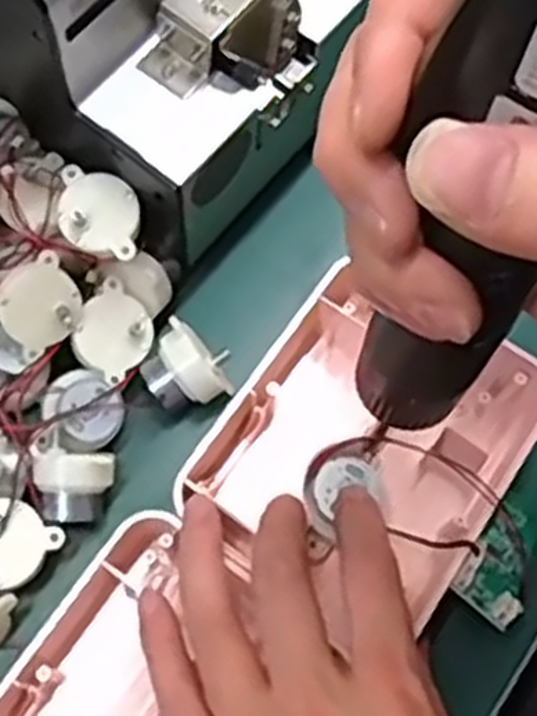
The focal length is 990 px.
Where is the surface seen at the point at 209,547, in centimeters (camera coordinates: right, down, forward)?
(-2.0, 6.3, 33.8)

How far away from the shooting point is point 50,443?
378 mm

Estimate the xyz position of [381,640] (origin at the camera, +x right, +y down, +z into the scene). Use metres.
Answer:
(0.033, 0.082, 0.301)

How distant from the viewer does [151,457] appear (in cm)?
41.0

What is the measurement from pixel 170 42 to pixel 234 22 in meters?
0.03

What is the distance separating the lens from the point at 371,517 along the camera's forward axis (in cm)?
34.6

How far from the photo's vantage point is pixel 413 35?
7.61 inches

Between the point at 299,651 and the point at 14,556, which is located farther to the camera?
the point at 14,556

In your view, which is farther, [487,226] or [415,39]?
[415,39]

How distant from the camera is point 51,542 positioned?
1.220 ft

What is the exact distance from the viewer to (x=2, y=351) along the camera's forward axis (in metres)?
0.38

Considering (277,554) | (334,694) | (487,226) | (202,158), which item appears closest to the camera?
(487,226)

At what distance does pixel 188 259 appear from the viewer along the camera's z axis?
416mm

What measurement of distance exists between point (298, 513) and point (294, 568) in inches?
1.31

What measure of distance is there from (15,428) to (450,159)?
0.25m

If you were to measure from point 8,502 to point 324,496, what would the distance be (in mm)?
117

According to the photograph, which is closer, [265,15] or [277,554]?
[277,554]

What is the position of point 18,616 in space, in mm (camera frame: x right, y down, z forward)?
(-96, 98, 386)

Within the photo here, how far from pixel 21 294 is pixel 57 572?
111 millimetres

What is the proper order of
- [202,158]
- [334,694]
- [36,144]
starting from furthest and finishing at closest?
[36,144]
[202,158]
[334,694]

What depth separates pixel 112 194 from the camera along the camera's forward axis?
1.249ft

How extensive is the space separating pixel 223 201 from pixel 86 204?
64 millimetres

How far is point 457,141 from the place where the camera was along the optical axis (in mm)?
168
